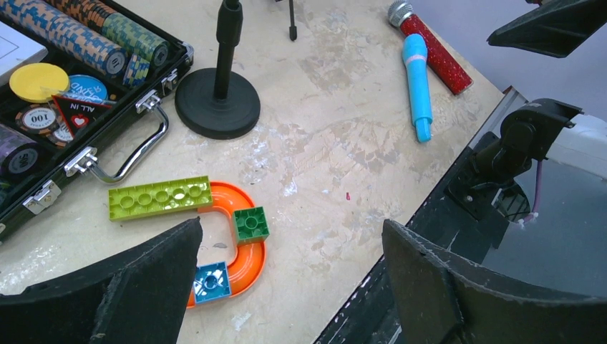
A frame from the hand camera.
1. How far do the fingertips need to slide left or right to match up with the green toy brick near column 142, row 201, in centimetres?
Left 15.9 cm.
2. For alignment with the round-base stand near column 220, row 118, what lateral step should the arm take, in centimetres?
Left 10.2 cm.
3. How much farther forward along the approach axis is the round-base stand than the fingertips, in centimetres?
22.9 cm.
4. Along the approach axis only, how far from the fingertips to the green toy brick near column 142, row 201, in centimetres?
10.5 cm.
